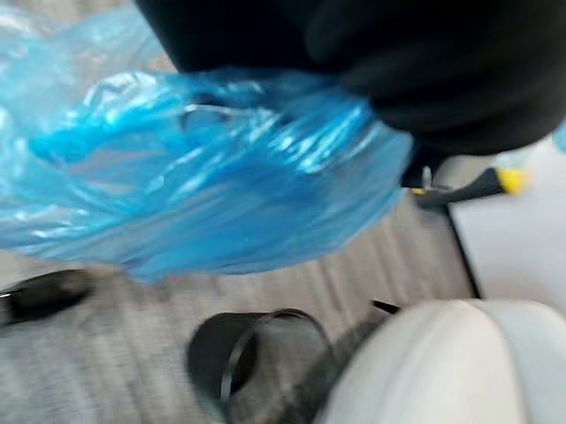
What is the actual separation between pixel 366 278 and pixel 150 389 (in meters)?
0.841

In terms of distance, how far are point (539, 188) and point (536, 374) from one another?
3.200ft

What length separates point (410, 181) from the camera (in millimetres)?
109

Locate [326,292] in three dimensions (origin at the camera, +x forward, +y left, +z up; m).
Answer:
(0.946, -0.125, -0.258)

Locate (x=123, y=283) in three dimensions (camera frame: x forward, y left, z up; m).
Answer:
(0.548, 0.345, -0.131)

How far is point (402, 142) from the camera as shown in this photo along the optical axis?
0.300ft

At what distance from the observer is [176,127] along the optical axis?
0.316 feet

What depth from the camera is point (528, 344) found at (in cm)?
69.5

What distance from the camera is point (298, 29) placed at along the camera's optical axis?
0.199 feet

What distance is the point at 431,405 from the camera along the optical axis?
0.501 meters

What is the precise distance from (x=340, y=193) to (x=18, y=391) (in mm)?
632

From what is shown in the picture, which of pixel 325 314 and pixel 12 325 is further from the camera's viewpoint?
pixel 325 314

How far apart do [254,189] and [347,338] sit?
3.260ft

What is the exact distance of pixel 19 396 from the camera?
42.0 centimetres

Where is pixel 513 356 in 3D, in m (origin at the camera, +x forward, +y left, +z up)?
(0.713, -0.592, -0.365)

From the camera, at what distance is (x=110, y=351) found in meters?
0.515

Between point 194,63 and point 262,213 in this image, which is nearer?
point 194,63

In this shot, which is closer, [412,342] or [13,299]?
[13,299]

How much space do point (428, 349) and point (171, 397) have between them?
56.5cm

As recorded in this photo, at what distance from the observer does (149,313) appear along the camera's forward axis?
569mm

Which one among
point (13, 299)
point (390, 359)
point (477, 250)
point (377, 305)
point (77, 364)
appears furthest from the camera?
point (477, 250)

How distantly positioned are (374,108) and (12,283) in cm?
61.4

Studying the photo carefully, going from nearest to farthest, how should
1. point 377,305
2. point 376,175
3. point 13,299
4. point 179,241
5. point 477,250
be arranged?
point 376,175
point 179,241
point 13,299
point 377,305
point 477,250
